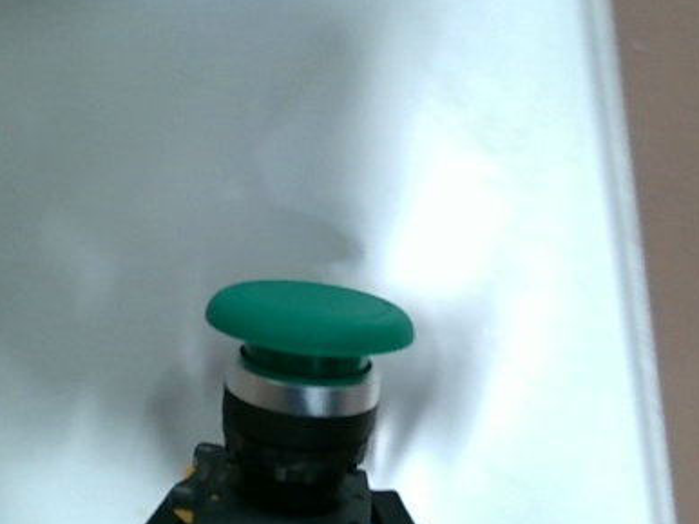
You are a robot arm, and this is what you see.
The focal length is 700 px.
Q: Who's farther from the camera here, pixel 477,289 or pixel 328,350?
A: pixel 477,289
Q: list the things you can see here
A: green push button, shiny white surface, brown area at the right edge
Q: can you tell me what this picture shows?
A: a green mushroom-shaped push button with a silver collar and black base in front of a shiny white surface, with a brown strip along the right side.
Q: Given the point at 26,198 and the button at 297,381, return the one farther from the camera.
A: the point at 26,198
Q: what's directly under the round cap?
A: a silver ring on a black base
